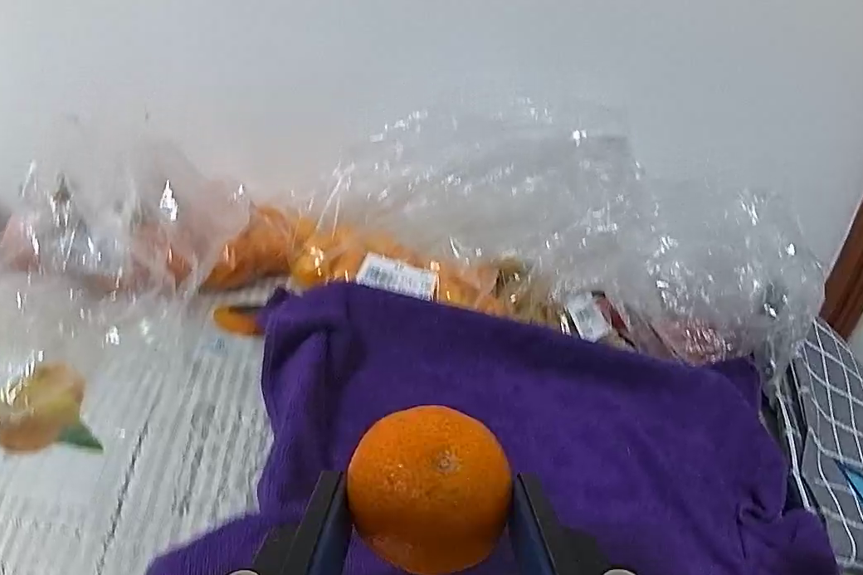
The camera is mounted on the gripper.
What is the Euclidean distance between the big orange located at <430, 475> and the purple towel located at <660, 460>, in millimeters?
261 mm
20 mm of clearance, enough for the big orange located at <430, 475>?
No
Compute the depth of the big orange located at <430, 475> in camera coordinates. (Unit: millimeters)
108 mm
